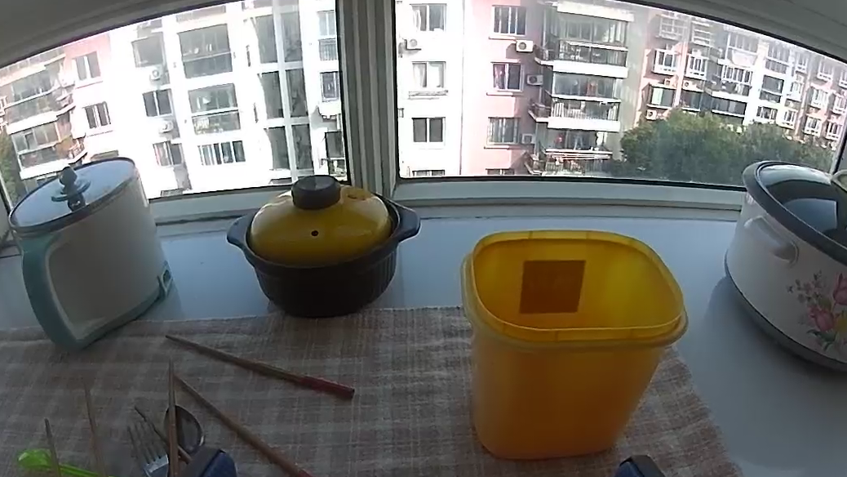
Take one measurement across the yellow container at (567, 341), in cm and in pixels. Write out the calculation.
Physical size ≈ 16.9 cm
Edge pixels: (568, 230), (587, 454)
Size in pixels = √((587 - 568)² + (454 - 230)²) = 225 px
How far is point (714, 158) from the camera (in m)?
0.695
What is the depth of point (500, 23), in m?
0.565
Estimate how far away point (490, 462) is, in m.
0.369
